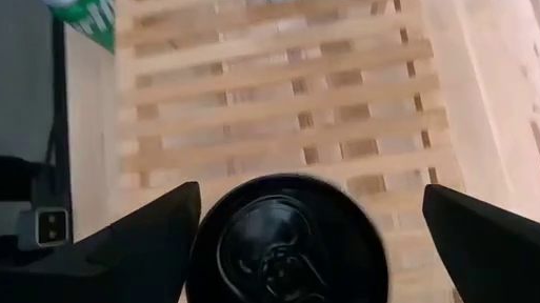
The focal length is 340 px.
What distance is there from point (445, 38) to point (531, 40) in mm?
100

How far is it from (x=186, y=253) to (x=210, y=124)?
0.608 feet

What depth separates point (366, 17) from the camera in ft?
0.854

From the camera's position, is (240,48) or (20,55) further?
(20,55)

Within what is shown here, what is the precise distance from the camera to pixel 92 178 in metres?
0.465

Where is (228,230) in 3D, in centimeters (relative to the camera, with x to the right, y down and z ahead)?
(-1.2, 2.3, 10.0)

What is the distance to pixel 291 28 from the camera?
270mm

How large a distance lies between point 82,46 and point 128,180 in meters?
0.322

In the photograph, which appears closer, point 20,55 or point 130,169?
point 130,169

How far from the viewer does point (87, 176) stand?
466 mm

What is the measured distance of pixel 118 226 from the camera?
76mm

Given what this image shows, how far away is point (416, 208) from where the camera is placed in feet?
0.775

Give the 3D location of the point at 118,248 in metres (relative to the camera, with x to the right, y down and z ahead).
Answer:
(-0.029, 0.018, 0.066)

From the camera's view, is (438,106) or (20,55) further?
(20,55)

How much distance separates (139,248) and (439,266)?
22.0 centimetres

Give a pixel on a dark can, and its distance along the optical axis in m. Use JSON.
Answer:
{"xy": [287, 253], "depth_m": 0.097}

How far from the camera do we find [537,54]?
389 millimetres

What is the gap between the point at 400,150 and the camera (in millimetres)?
243
